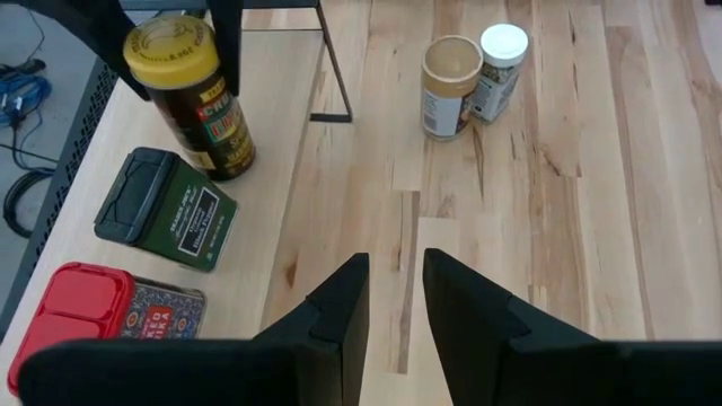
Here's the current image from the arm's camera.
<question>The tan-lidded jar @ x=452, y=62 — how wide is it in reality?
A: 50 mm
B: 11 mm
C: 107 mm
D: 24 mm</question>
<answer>A</answer>
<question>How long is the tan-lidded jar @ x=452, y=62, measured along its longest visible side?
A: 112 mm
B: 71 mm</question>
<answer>A</answer>
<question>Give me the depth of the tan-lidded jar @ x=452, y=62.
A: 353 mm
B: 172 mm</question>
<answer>A</answer>
